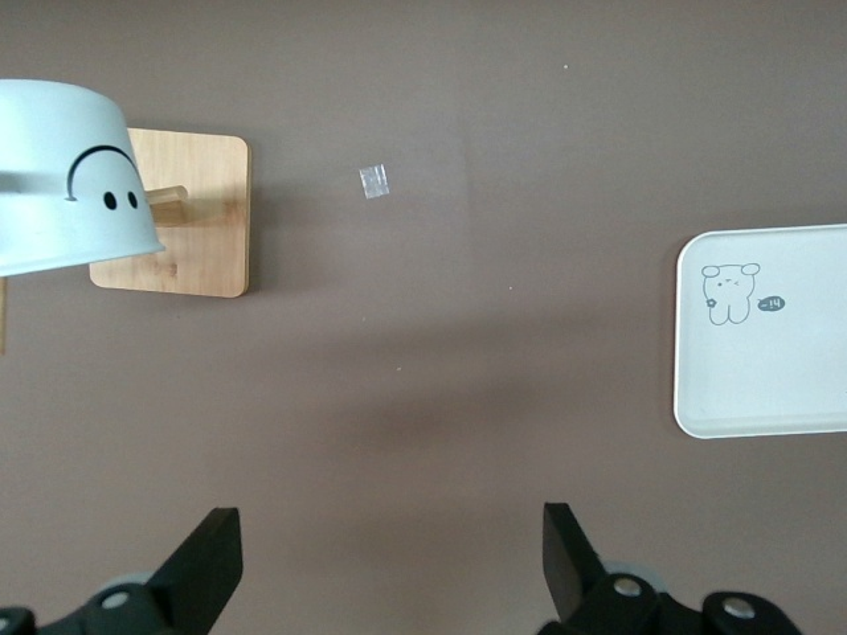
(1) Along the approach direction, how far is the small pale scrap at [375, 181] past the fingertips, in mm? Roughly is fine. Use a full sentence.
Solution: The forward distance from the fingertips along the gripper's axis to the small pale scrap at [375, 181] is 367mm.
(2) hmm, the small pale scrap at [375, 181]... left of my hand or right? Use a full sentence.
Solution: For alignment with the small pale scrap at [375, 181], the direction of travel is left.
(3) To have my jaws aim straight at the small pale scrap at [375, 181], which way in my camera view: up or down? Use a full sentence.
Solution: Going by the hand-eye camera, the hand must shift toward the small pale scrap at [375, 181] up.
